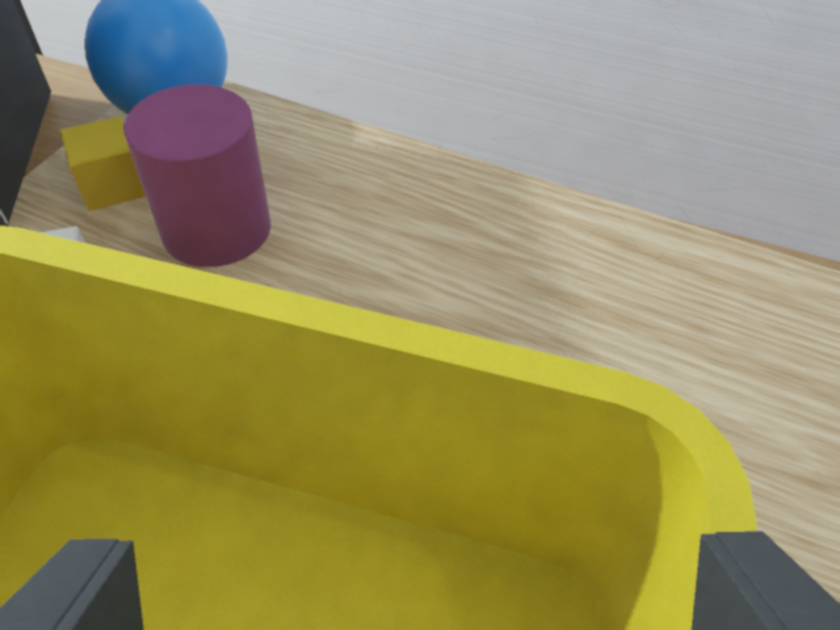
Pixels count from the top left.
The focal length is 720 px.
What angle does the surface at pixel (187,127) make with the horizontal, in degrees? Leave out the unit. 0
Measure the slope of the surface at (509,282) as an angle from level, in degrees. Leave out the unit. 0
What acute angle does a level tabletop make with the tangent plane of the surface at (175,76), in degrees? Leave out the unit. 78
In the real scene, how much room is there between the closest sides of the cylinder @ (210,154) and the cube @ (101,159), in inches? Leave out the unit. 0.5
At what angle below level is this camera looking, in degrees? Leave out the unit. 51
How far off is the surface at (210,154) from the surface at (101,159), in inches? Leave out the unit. 2.6
